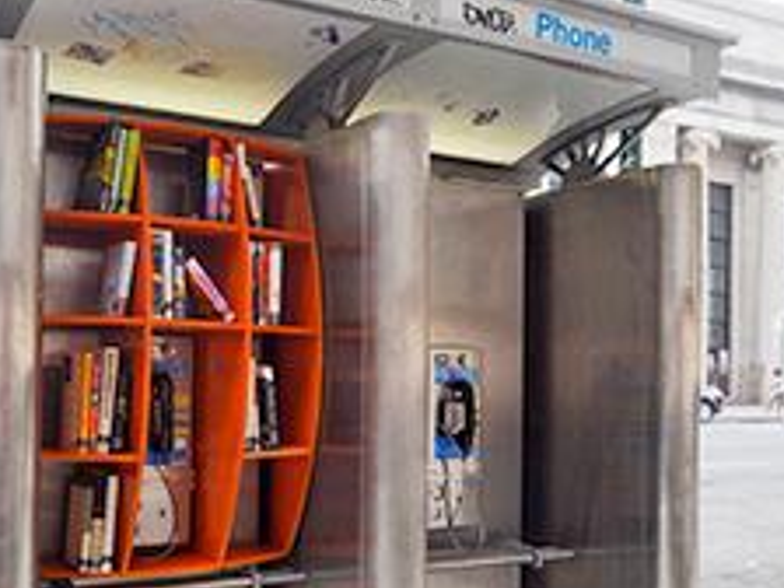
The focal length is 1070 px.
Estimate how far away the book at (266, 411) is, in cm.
395.9
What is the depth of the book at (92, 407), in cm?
359.2
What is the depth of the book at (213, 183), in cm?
384.0
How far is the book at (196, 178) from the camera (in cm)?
394.3
